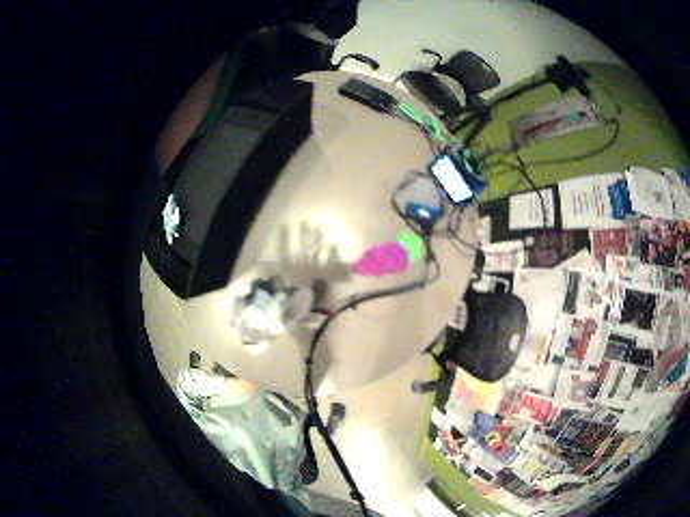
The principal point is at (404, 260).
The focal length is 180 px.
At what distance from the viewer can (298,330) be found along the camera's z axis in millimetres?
295

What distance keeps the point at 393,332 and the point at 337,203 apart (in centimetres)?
31.0

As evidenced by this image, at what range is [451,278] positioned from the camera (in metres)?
0.470

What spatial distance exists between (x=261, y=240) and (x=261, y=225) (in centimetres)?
2.9

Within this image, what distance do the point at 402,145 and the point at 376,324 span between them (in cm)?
44.0

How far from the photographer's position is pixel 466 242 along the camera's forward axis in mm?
495

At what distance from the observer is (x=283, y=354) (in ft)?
0.904

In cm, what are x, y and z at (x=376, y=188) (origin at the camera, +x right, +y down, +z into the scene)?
(-6.1, -15.7, 36.3)

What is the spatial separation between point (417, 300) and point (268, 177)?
0.432 meters

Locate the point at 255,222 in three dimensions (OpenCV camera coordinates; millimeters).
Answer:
(-282, -71, 251)

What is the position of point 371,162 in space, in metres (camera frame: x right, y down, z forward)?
(-0.073, -0.221, 0.356)

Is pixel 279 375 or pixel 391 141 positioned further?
pixel 391 141

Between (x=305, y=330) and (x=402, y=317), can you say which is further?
(x=402, y=317)

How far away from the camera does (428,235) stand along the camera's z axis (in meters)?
0.420

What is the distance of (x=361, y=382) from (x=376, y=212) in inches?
15.72

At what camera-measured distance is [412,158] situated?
406 mm

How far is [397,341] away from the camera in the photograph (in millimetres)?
396

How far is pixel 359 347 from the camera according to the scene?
0.354 meters

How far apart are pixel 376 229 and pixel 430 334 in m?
0.301

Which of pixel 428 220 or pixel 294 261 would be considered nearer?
pixel 294 261

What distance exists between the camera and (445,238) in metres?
0.462
